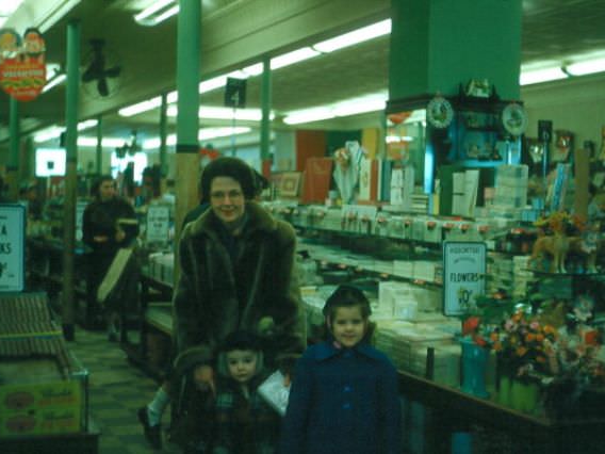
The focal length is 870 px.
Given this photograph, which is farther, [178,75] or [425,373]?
[178,75]

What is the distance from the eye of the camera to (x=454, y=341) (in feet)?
15.5

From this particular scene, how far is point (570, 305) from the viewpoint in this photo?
13.9 feet

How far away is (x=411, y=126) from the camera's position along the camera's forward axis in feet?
26.6

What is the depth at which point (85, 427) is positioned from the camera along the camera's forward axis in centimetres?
364

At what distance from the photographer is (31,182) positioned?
21690 millimetres

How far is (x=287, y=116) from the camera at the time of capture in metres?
27.0

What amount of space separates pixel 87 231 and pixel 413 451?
6376 mm

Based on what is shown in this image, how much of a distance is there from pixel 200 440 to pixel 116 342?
648cm

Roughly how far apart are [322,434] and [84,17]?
32.1ft

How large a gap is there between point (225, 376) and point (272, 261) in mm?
545

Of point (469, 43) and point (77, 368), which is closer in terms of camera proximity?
point (77, 368)

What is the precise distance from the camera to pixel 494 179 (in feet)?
19.1

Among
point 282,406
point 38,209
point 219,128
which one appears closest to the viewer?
point 282,406

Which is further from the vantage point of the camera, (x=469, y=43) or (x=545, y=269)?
(x=469, y=43)

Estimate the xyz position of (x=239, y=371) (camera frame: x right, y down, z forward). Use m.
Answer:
(-0.28, 0.63, 3.78)

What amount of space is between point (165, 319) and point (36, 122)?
2493cm

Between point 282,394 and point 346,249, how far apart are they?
3.24m

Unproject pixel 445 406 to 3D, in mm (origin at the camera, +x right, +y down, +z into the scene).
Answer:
(723, 905, 4368)

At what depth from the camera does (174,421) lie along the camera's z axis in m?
4.26

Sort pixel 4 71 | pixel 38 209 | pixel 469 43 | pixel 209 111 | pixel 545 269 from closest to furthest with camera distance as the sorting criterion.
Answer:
pixel 545 269
pixel 469 43
pixel 4 71
pixel 38 209
pixel 209 111

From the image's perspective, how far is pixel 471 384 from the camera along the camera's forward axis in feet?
14.1

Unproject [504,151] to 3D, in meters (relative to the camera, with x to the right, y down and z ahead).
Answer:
(1.85, -0.69, 7.92)
